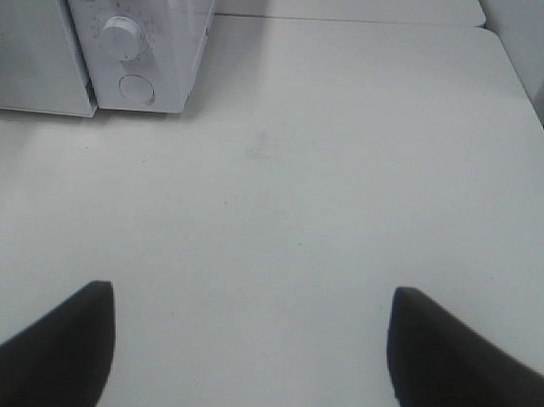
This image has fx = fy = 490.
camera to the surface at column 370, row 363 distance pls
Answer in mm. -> 362 mm
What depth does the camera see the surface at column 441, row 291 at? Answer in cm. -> 40.4 cm
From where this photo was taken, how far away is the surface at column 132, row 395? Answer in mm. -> 343 mm
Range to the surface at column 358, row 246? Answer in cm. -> 43.0 cm
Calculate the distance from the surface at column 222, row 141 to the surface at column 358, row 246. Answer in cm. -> 18.3 cm
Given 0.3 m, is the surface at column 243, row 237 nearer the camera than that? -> No
